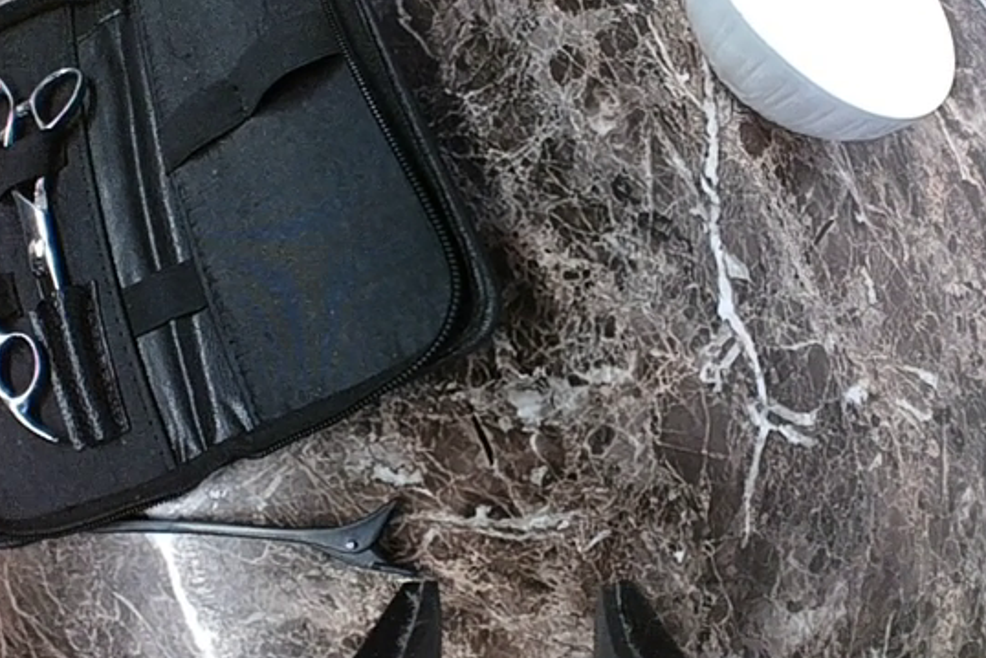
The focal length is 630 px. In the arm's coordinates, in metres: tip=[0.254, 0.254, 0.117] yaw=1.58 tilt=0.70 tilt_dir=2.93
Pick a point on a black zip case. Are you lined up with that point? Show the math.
Black zip case: pixel (270, 252)
Going straight down, the gripper lands at: (461, 526)
Gap right in the image ≈ -0.063 m
Gap up in the image ≈ 0.086 m
Image right, in the arm's axes = (cos(yaw), sin(yaw)) = (cos(1.58), sin(1.58)) = (-0.009, 1.000)
Image up, in the arm's axes = (-sin(yaw), cos(yaw)) = (-1.000, -0.009)
Move = gap right × image right + gap up × image up = -0.063 × (-0.009, 1.000) + 0.086 × (-1.000, -0.009) = (-0.085, -0.064) m
New position = tip + move = (0.254, 0.254) + (-0.085, -0.064) = (0.169, 0.190) m
Distance to move = √((-0.085)² + (-0.064)²) = 0.106 m
Lined up (within 0.02 m)? 0.106 ≥ 0.02, so no
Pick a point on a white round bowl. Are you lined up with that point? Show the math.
White round bowl: pixel (816, 15)
Going straight down, the gripper lands at: (461, 526)
Gap right in the image ≈ 0.114 m
Gap up in the image ≈ 0.165 m
Image right, in the arm's axes = (cos(yaw), sin(yaw)) = (cos(1.58), sin(1.58)) = (-0.009, 1.000)
Image up, in the arm's axes = (-sin(yaw), cos(yaw)) = (-1.000, -0.009)
Move = gap right × image right + gap up × image up = 0.114 × (-0.009, 1.000) + 0.165 × (-1.000, -0.009) = (-0.166, 0.113) m
New position = tip + move = (0.254, 0.254) + (-0.166, 0.113) = (0.088, 0.367) m
Distance to move = √((-0.166)² + 0.113²) = 0.201 m
Lined up (within 0.02 m)? 0.201 ≥ 0.02, so no
